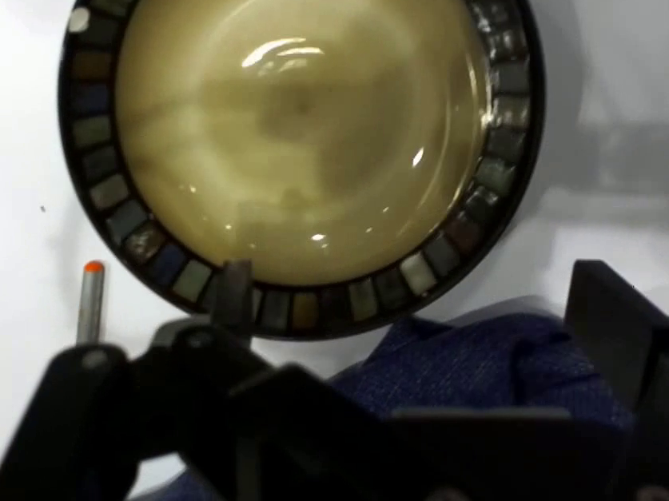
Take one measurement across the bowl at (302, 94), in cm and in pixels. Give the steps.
Physical size ≈ 19.8 cm
Edge pixels: (61, 132), (540, 132)
Size in the image = 540 - 61 = 479 px
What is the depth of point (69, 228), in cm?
33.0
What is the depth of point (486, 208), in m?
0.263
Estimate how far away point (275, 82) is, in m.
0.286
